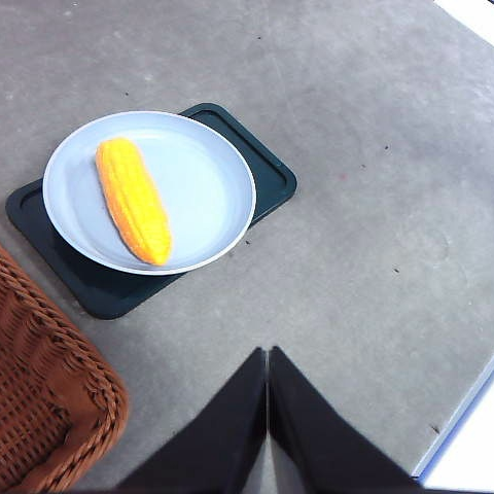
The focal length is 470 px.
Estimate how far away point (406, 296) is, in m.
0.504
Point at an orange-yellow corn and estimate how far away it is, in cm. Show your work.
Location: (134, 199)
Edges: (109, 213), (157, 193)
Apparent size = √((157 - 109)² + (213 - 193)²) = 52 px
Physical size ≈ 5.0 cm
Depth = focal length × physical size / apparent size = 470 × 5.0 / 52 = 45.2 cm
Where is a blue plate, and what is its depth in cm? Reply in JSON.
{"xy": [204, 195], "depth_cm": 50.6}
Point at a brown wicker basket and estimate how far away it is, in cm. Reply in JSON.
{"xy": [25, 391], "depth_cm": 35.8}
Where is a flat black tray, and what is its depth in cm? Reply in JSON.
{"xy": [76, 274], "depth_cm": 42.5}
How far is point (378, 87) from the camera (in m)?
0.692
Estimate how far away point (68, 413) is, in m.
0.355
